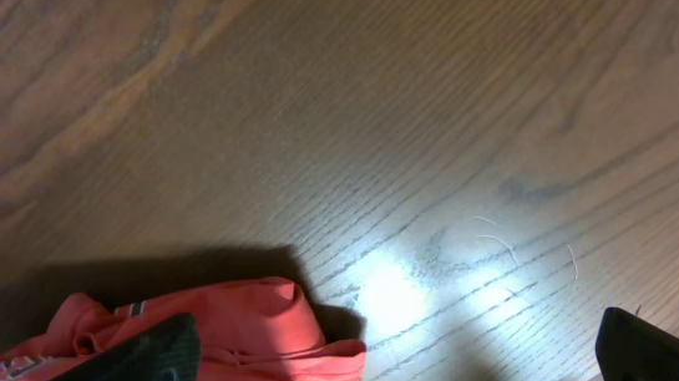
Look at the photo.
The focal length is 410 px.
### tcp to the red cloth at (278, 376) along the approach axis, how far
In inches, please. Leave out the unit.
4.5

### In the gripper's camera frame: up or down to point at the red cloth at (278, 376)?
down

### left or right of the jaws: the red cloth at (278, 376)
left

